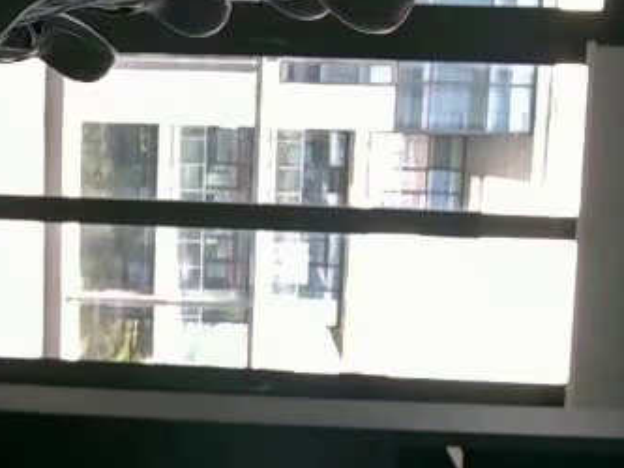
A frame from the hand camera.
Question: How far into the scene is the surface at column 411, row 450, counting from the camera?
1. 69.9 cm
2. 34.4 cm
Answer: 2.

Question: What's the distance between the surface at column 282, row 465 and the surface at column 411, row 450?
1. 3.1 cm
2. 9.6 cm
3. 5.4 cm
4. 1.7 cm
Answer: 3.

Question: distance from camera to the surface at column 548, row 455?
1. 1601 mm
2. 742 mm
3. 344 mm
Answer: 3.

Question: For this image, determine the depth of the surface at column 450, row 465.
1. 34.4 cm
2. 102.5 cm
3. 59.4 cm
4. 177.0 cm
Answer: 1.

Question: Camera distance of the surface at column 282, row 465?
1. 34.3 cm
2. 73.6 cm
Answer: 1.

